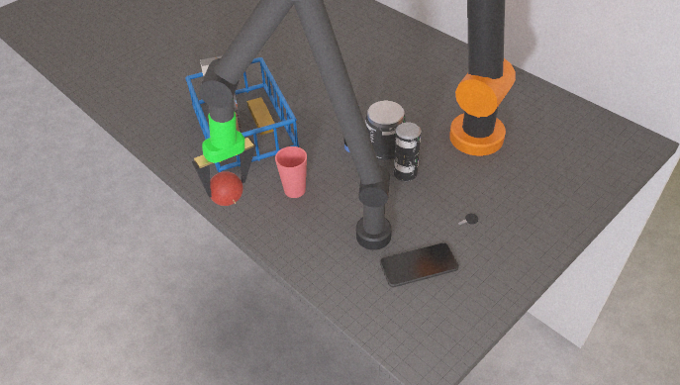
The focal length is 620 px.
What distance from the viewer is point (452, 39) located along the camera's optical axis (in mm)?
1773

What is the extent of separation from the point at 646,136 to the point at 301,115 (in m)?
0.822

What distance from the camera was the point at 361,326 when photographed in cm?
114.7

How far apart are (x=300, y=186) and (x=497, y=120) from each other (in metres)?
0.499

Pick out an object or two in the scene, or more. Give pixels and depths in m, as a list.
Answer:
- phone [419, 264]: 1.228 m
- cup [292, 175]: 1.310 m
- block [260, 114]: 1.537 m
- can [407, 151]: 1.325 m

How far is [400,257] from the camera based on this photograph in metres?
1.241

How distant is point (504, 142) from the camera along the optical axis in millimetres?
1475

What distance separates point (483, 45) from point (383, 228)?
16.57 inches

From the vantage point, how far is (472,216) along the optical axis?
131.7cm

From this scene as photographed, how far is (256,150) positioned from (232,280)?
1.045m

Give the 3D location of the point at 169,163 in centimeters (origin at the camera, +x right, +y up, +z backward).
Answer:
(-40.1, 6.7, -145.8)

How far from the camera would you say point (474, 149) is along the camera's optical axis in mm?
1429

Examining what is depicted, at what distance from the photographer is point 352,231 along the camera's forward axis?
130.2cm

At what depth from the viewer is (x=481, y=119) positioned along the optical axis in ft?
4.578

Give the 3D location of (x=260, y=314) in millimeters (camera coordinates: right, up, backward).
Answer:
(-288, -443, -2254)
